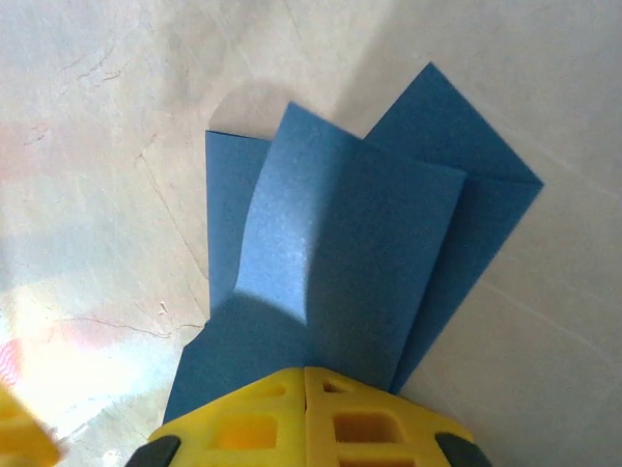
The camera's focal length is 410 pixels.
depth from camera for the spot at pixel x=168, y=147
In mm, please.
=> That's 107 millimetres.
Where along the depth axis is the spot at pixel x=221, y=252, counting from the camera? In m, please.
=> 0.101 metres from the camera.
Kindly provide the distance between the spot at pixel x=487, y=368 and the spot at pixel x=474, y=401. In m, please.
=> It comes to 0.007 metres.
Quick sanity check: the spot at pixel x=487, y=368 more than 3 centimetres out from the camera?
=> Yes
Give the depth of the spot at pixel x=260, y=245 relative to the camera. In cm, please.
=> I'd estimate 8.9 centimetres.
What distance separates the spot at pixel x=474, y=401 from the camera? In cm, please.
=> About 6.9 centimetres.
